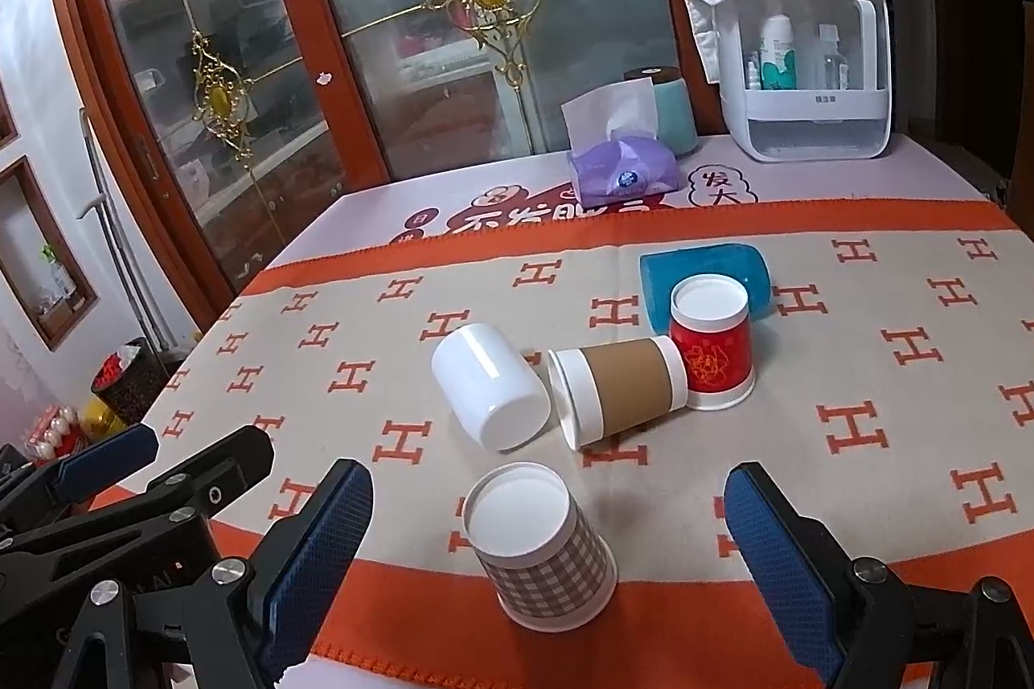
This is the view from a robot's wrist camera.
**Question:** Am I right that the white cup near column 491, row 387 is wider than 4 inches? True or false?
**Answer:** False.

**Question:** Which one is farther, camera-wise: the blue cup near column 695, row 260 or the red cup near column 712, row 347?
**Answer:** The blue cup.

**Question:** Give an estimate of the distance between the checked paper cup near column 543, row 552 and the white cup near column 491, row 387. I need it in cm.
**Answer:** 15.0 centimeters.

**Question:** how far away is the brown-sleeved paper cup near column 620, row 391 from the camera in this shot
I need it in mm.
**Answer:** 312 millimeters.

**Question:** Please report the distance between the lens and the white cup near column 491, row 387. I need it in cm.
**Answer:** 33.8 centimeters.

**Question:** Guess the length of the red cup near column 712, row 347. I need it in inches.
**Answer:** 3.8 inches.

